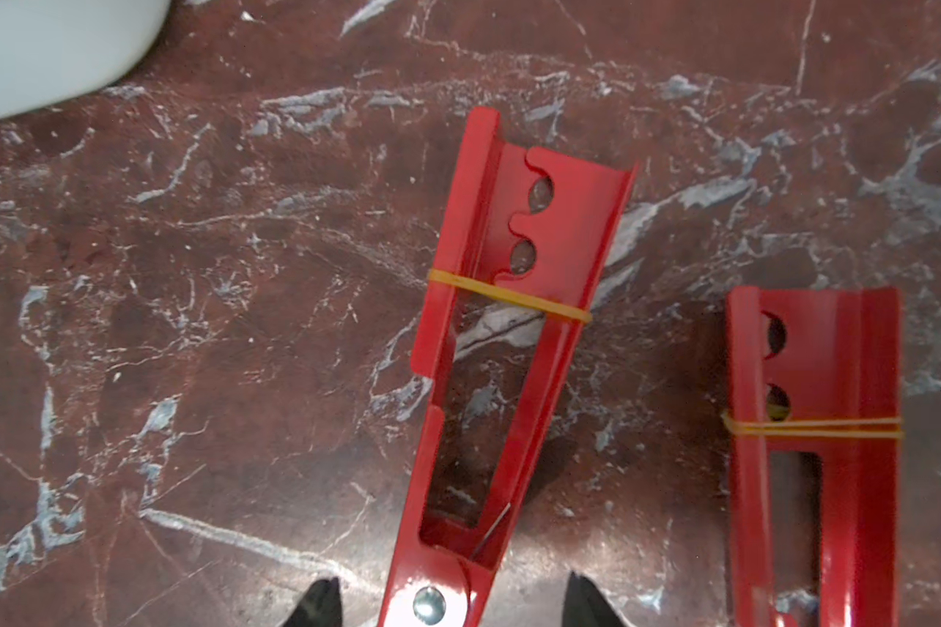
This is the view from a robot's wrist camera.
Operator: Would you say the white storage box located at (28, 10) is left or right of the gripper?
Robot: Left, judging by the image.
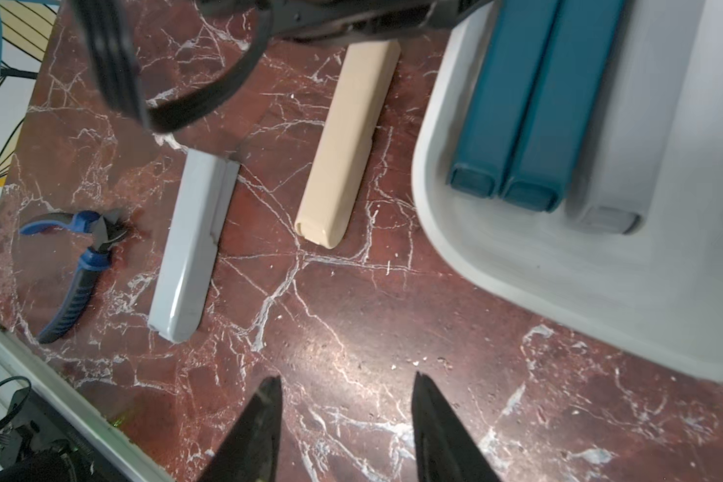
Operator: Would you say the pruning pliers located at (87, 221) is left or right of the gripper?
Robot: Left, judging by the image.
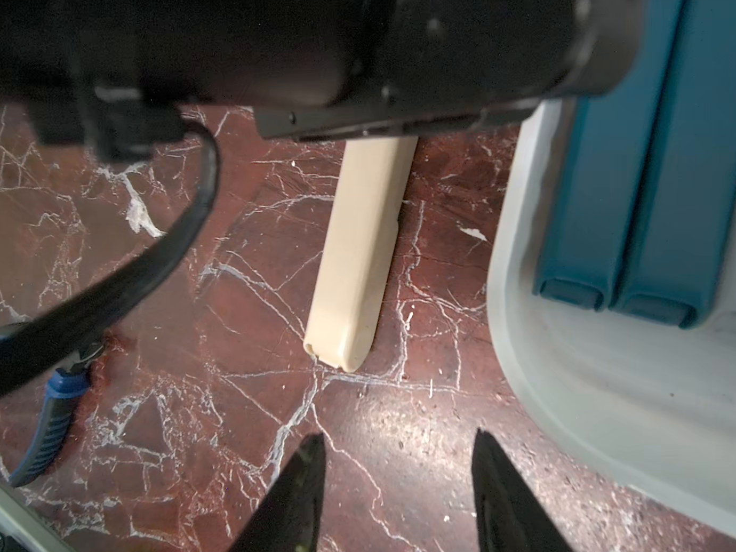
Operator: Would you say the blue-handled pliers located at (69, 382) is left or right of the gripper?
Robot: Left, judging by the image.
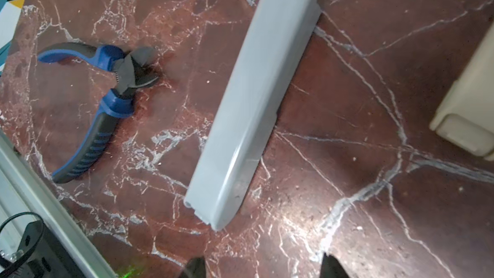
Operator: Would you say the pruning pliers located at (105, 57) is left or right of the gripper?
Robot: Left, judging by the image.
